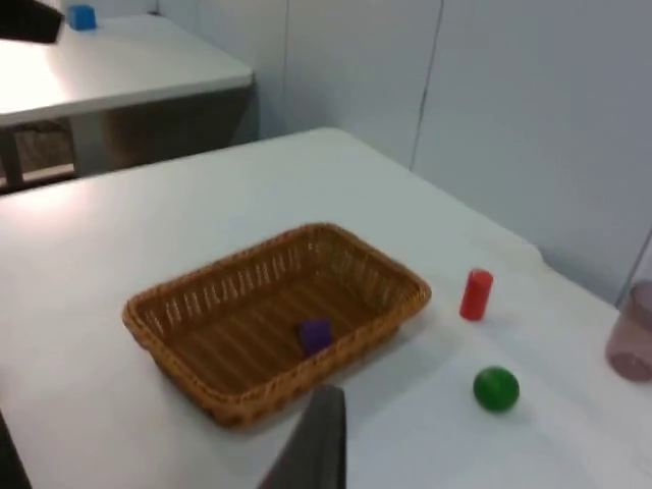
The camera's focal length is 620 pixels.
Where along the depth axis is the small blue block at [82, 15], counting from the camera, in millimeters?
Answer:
Approximately 1591 millimeters
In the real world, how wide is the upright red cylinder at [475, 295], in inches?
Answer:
Approximately 1 inch
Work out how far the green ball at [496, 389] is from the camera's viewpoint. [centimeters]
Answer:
Approximately 61 centimeters
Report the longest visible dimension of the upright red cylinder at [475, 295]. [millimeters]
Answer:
Approximately 65 millimeters
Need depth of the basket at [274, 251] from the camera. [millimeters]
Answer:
Approximately 743 millimeters
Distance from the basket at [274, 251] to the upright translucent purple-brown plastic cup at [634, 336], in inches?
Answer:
Approximately 16 inches
